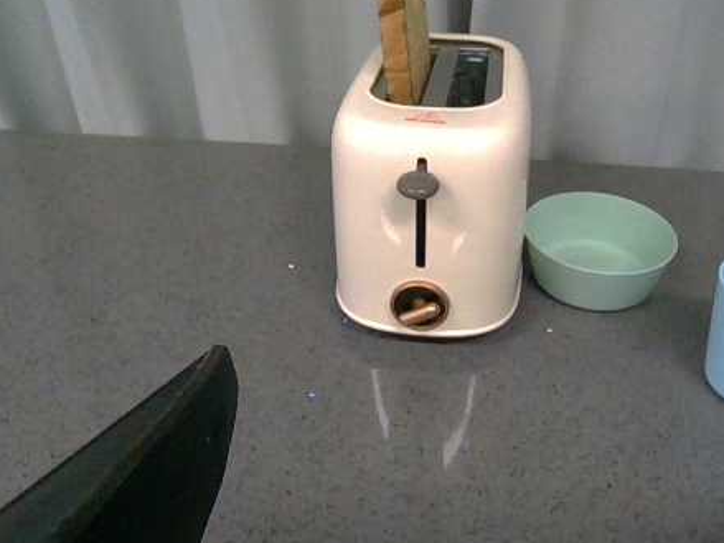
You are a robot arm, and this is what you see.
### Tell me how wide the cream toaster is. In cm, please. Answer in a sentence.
The span of the cream toaster from edge to edge is 12.1 cm.

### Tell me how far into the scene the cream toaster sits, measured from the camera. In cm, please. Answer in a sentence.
The camera sees the cream toaster at a depth of 37.1 cm.

